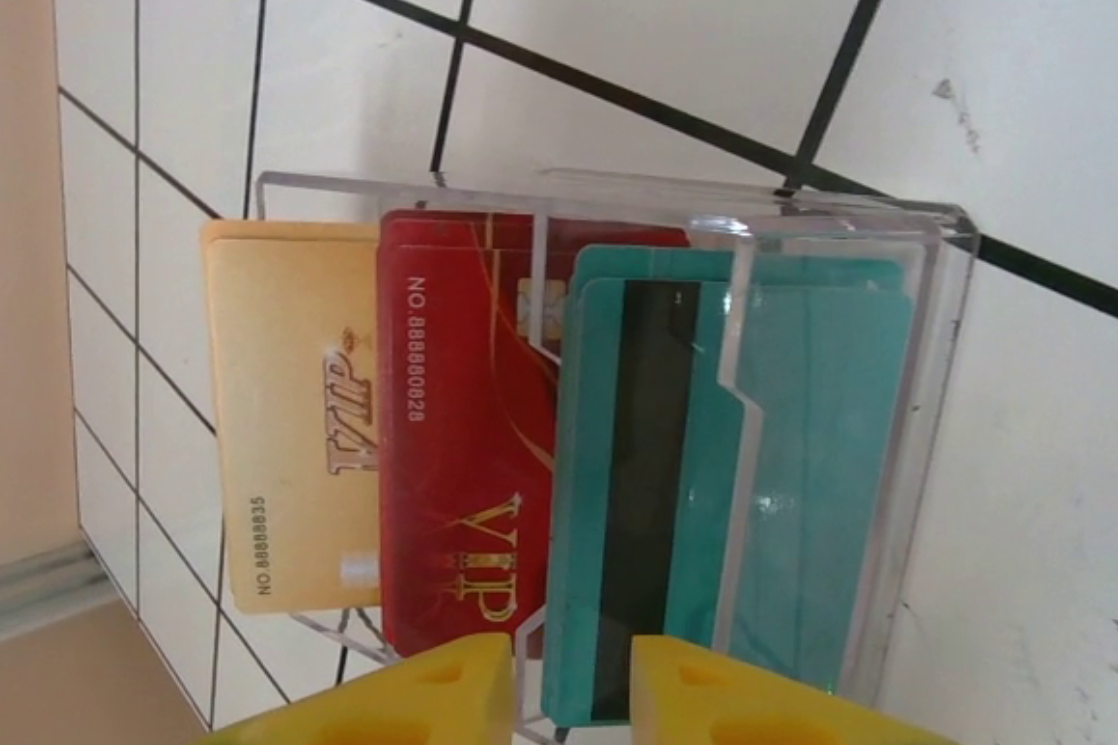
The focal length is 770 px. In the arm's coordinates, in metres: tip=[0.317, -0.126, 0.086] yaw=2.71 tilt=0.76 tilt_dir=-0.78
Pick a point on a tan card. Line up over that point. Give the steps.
Tan card: pixel (296, 408)
Spot straight below the gripper: (760, 547)
Gap right in the image ~ -0.083 m
Gap up in the image ~ 0.017 m
Image right, in the arm's axes = (cos(yaw), sin(yaw)) = (cos(2.71), sin(2.71)) = (-0.908, 0.418)
Image up, in the arm's axes = (-sin(yaw), cos(yaw)) = (-0.418, -0.908)
Move = gap right * image right + gap up * image up = -0.083 * (-0.908, 0.418) + 0.017 * (-0.418, -0.908) = (0.068, -0.050) m
Target = tip + move = (0.317, -0.126) + (0.068, -0.050) = (0.385, -0.176) m
Length of the move = sqrt(0.068**2 + (-0.050)**2) = 0.084 m
Lined up already (within 0.02 m)? 0.084 >= 0.02, so no
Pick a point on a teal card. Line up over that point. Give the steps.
Teal card: pixel (796, 448)
Spot straight below the gripper: (760, 547)
Gap right in the image ~ 0.004 m
Gap up in the image ~ 0.017 m
Image right, in the arm's axes = (cos(yaw), sin(yaw)) = (cos(2.71), sin(2.71)) = (-0.908, 0.418)
Image up, in the arm's axes = (-sin(yaw), cos(yaw)) = (-0.418, -0.908)
Move = gap right * image right + gap up * image up = 0.004 * (-0.908, 0.418) + 0.017 * (-0.418, -0.908) = (-0.011, -0.014) m
Target = tip + move = (0.317, -0.126) + (-0.011, -0.014) = (0.306, -0.140) m
Length of the move = sqrt((-0.011)**2 + (-0.014)**2) = 0.018 m
Lined up already (within 0.02 m)? 0.018 < 0.02, so yes
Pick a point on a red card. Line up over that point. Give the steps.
Red card: pixel (458, 408)
Spot straight below the gripper: (760, 547)
Gap right in the image ~ -0.048 m
Gap up in the image ~ 0.021 m
Image right, in the arm's axes = (cos(yaw), sin(yaw)) = (cos(2.71), sin(2.71)) = (-0.908, 0.418)
Image up, in the arm's axes = (-sin(yaw), cos(yaw)) = (-0.418, -0.908)
Move = gap right * image right + gap up * image up = -0.048 * (-0.908, 0.418) + 0.021 * (-0.418, -0.908) = (0.035, -0.039) m
Target = tip + move = (0.317, -0.126) + (0.035, -0.039) = (0.352, -0.165) m
Length of the move = sqrt(0.035**2 + (-0.039)**2) = 0.052 m
Lined up already (within 0.02 m)? 0.052 >= 0.02, so no
